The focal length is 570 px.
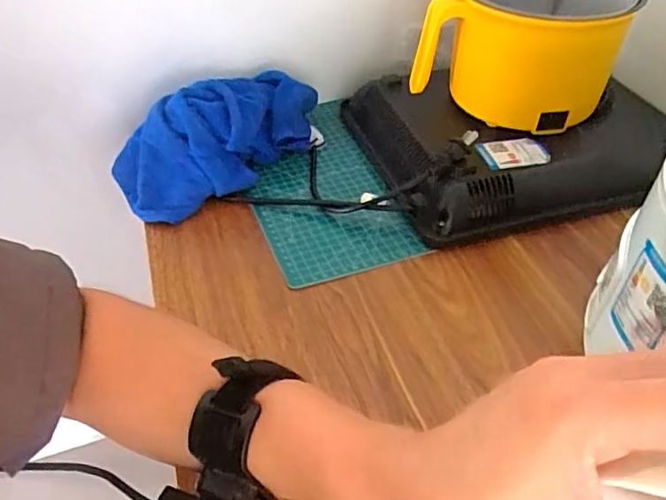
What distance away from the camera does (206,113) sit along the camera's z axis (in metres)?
0.579

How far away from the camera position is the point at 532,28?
516 mm

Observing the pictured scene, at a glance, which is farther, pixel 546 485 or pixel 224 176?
pixel 224 176

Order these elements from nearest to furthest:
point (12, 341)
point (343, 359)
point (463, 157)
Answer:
point (12, 341)
point (343, 359)
point (463, 157)

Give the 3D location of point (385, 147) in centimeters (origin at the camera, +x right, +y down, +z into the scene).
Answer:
(5.9, -11.5, 64.2)

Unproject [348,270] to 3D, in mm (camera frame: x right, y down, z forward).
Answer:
(14, 18, 523)

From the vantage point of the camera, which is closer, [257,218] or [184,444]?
[184,444]

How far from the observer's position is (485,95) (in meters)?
0.612

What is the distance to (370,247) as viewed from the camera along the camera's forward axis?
548 mm

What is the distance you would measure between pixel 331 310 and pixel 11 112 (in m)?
0.915

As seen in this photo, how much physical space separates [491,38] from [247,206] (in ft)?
0.939

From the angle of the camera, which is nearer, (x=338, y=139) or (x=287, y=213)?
(x=287, y=213)

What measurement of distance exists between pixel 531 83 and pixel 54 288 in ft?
1.593

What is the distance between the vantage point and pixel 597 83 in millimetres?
573

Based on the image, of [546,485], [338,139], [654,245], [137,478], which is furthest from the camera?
[137,478]

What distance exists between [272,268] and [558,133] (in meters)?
0.316

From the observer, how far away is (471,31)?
0.542 metres

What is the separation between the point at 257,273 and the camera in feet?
1.708

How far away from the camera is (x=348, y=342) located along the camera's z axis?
46.4 centimetres

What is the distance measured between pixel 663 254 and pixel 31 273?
0.352 meters

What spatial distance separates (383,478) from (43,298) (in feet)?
0.671

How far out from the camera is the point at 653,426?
0.593 feet

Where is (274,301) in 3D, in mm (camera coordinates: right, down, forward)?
(-52, 45, 498)
